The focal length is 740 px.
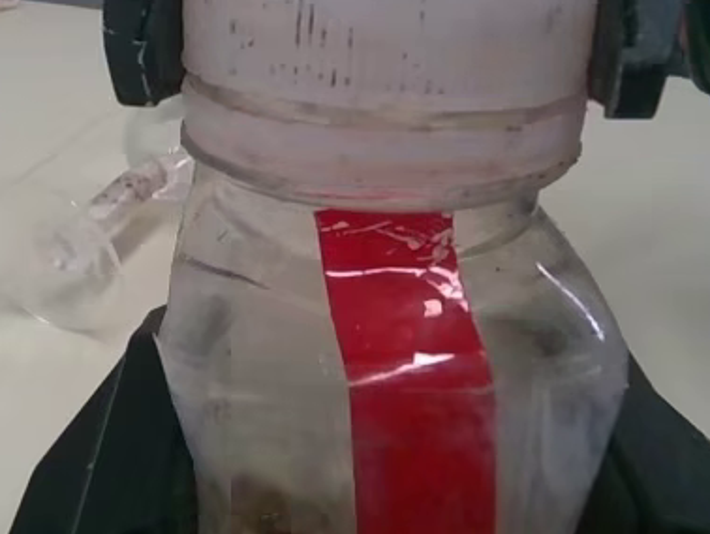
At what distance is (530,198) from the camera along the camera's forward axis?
0.217 ft

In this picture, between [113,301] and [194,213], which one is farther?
[113,301]

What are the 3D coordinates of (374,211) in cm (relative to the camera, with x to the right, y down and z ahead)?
(0.2, -0.5, 6.2)

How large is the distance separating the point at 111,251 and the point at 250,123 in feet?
0.904

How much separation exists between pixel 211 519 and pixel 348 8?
44 mm

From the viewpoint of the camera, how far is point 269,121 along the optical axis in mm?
61

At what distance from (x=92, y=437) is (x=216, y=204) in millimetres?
24

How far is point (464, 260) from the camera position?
0.206 feet

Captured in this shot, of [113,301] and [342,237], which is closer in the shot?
[342,237]

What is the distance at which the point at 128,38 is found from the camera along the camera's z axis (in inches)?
2.46

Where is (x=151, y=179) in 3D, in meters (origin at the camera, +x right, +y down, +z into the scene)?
(-0.099, -0.043, 0.353)

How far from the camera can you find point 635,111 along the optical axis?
59 millimetres

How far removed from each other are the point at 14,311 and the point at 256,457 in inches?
10.83

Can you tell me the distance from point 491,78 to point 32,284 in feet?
0.983

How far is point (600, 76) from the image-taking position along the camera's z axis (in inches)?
2.43

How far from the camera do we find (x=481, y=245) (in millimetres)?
64

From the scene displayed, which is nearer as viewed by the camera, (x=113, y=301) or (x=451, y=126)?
(x=451, y=126)

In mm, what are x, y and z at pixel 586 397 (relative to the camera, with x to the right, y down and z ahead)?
(19, 11, 62)

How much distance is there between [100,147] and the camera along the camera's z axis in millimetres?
436

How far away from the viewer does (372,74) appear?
0.058 m
